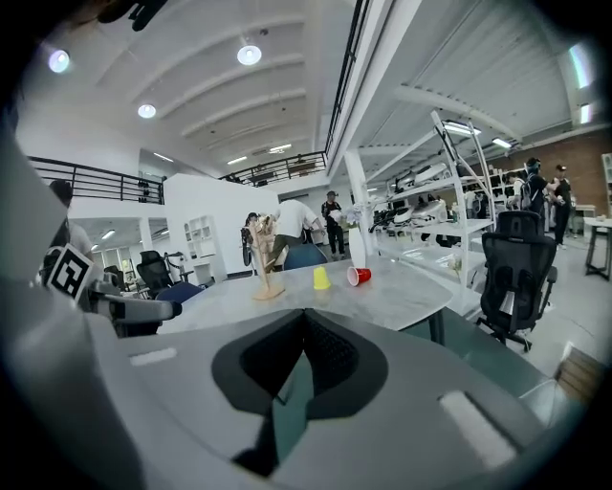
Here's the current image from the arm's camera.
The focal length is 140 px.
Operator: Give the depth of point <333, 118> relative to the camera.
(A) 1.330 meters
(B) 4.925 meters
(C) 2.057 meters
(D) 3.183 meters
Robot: D
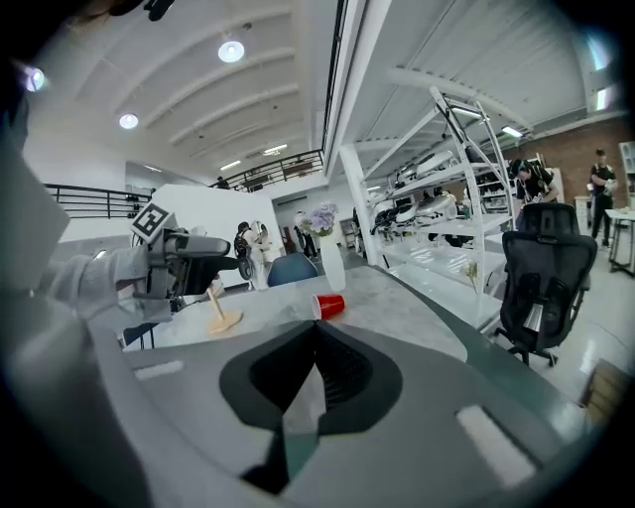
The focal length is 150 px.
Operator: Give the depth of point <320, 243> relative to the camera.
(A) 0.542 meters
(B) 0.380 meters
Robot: A
